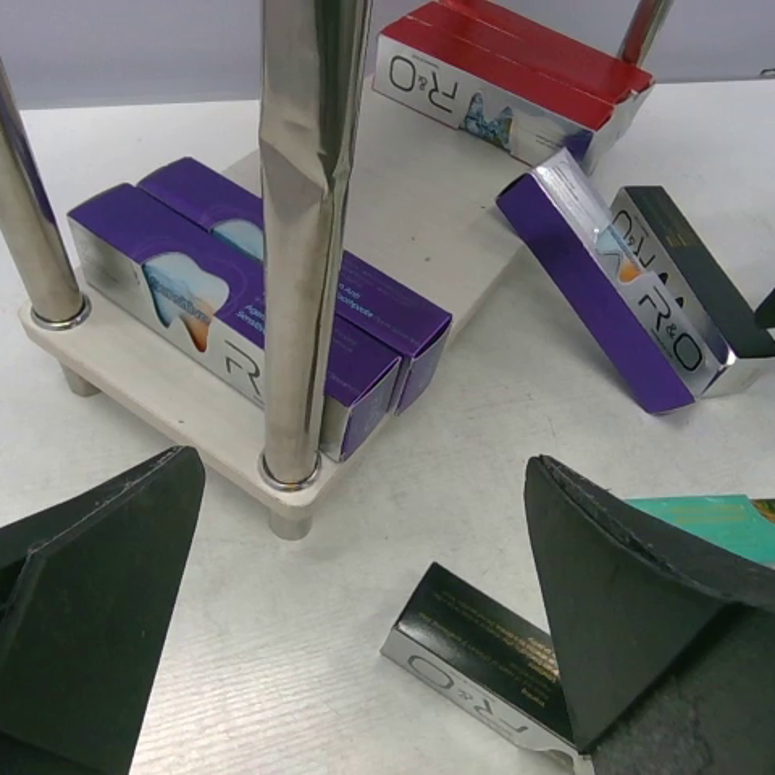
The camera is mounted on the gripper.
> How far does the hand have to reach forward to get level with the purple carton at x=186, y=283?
0.153 m
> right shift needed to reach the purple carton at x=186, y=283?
nope
